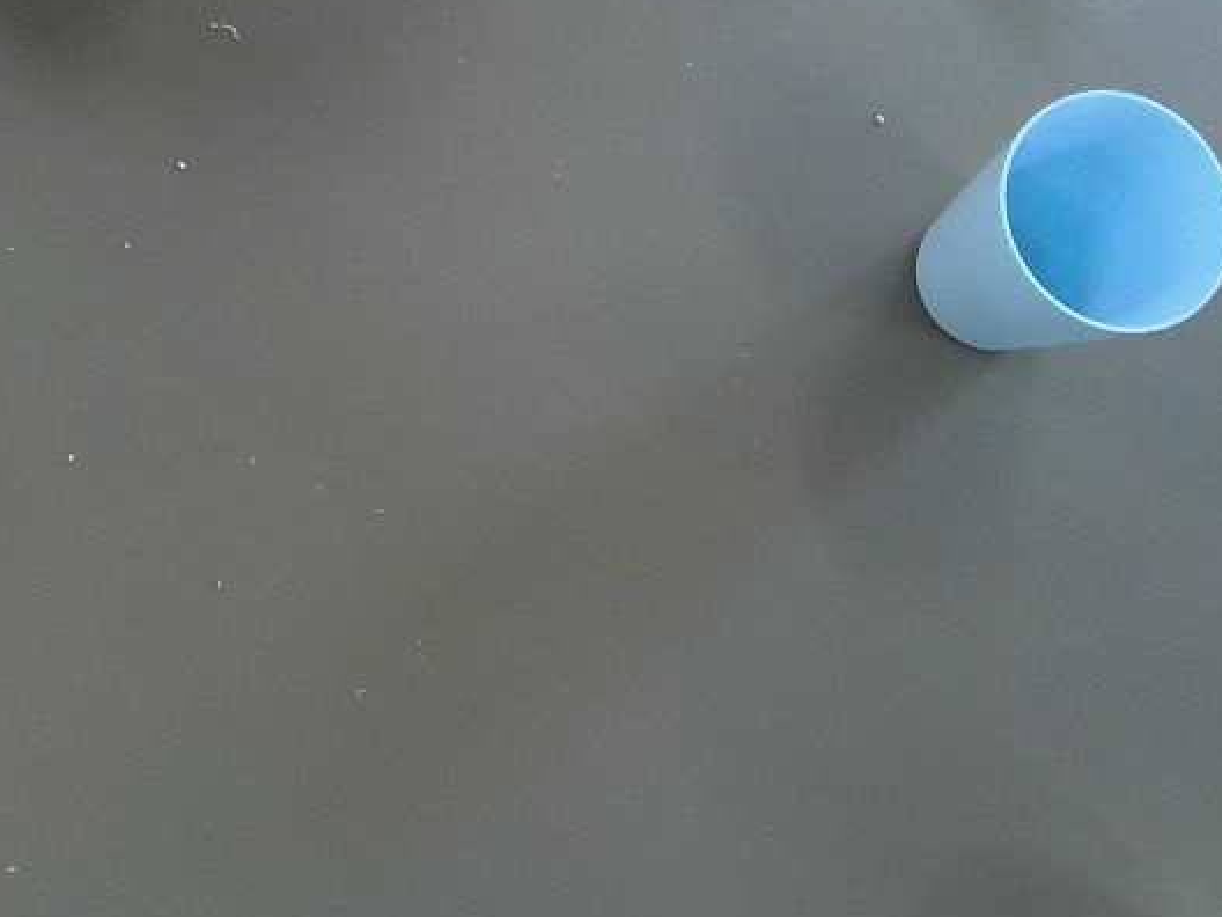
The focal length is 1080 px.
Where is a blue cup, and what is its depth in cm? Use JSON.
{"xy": [1095, 232], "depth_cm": 37.7}
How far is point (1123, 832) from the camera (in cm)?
37.7
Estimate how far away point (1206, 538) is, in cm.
39.8
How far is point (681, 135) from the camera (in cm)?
40.5
